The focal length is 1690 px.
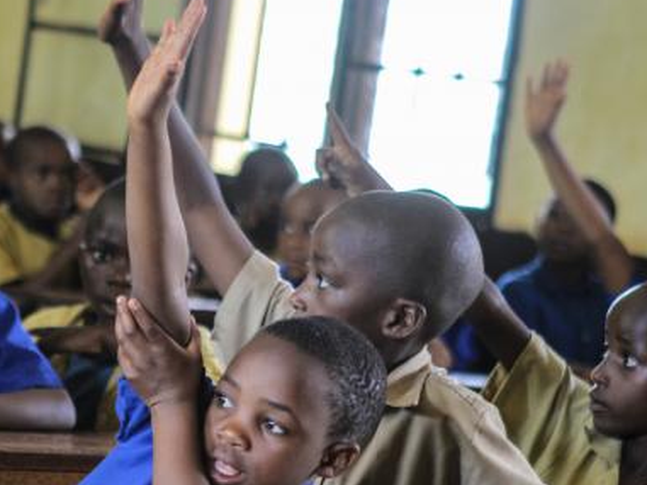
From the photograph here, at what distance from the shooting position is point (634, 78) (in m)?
6.70

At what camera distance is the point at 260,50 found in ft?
24.1

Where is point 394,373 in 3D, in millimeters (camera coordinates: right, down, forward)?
(95, 176, 2259)

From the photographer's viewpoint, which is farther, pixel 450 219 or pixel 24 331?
pixel 24 331

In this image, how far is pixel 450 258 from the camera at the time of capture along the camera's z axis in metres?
2.34

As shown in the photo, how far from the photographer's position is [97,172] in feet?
25.8

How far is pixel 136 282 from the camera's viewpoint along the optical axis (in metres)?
1.89

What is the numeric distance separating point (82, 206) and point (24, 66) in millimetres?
2246

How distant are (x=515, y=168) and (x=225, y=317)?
4456mm

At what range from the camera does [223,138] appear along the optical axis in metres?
7.49

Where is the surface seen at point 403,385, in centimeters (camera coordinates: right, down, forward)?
(11, 19, 225)

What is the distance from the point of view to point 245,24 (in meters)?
7.37

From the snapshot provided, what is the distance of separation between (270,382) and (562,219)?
3.92 m

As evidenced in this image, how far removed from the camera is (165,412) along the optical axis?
5.78ft

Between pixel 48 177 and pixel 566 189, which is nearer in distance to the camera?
pixel 566 189

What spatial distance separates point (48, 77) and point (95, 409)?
16.8 ft

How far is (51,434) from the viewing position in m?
2.81

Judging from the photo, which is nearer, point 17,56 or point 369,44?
point 369,44

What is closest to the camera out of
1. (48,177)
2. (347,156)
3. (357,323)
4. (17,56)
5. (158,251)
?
(158,251)

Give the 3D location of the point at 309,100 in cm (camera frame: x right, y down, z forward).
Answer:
(-6, -61, 731)

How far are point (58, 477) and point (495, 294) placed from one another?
0.77m

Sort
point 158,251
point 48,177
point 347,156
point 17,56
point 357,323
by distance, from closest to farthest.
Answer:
point 158,251
point 357,323
point 347,156
point 48,177
point 17,56

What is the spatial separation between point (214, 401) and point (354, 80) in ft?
17.5
